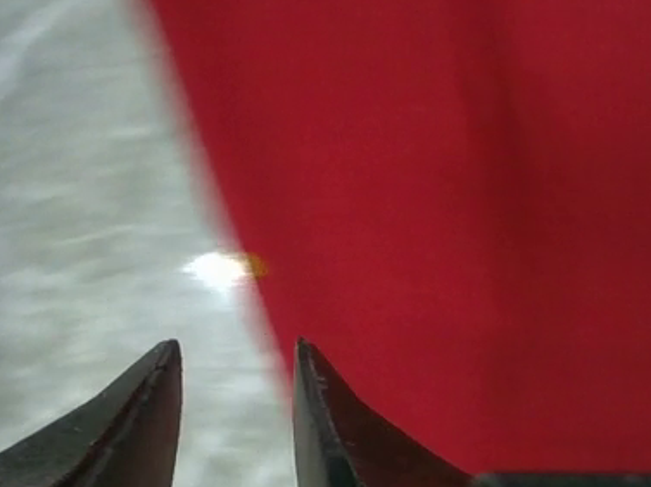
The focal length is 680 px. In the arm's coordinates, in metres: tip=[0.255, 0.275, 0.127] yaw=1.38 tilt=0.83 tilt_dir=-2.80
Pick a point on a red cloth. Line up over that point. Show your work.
Red cloth: at (492, 94)
Spot straight below the gripper: (397, 279)
Gap right in the picture ≈ 0.030 m
Gap up in the picture ≈ 0.063 m
Picture right, in the arm's axes = (cos(yaw), sin(yaw)) = (cos(1.38), sin(1.38)) = (0.190, 0.982)
Picture up, in the arm's axes = (-sin(yaw), cos(yaw)) = (-0.982, 0.190)
Move = gap right × picture right + gap up × picture up = 0.030 × (0.190, 0.982) + 0.063 × (-0.982, 0.190) = (-0.056, 0.041) m
Target = tip + move = (0.255, 0.275) + (-0.056, 0.041) = (0.199, 0.316) m
Length of the move = √((-0.056)² + 0.041²) = 0.069 m
Already lined up (within 0.02 m)? 0.069 ≥ 0.02, so no
